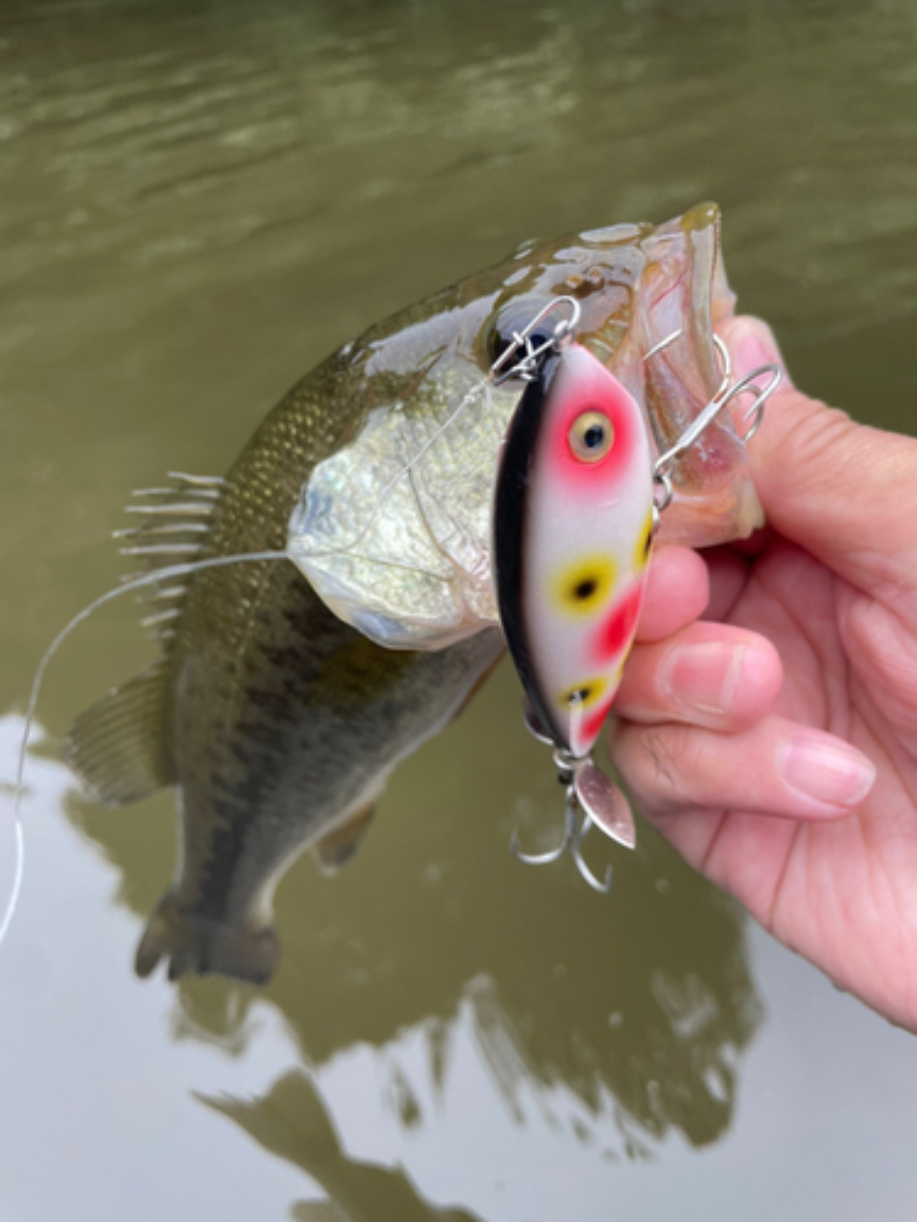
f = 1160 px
am i right that the point at (443, 433) is further from camera than the fishing lure located at (580, 553)
Answer yes or no.
=> yes
The treble hook located at (712, 414) to the fishing lure located at (580, 553), how far?
=> Approximately 0.040 meters.
the depth at the treble hook located at (712, 414)?
=> 0.201 meters.
Which one's nearer, the point at (358, 431) or the point at (231, 690)?
=> The point at (358, 431) is nearer the lens.
How far into the scene is the point at (769, 788), counting from the camera?
=> The camera is 0.254 meters from the point at (769, 788).
Estimate the true distance between the point at (769, 788) and the point at (443, 433).
=> approx 0.105 meters
What's the as-the-crow-flies distance from the point at (358, 431) to the point at (231, 690)?
=> About 0.075 meters.
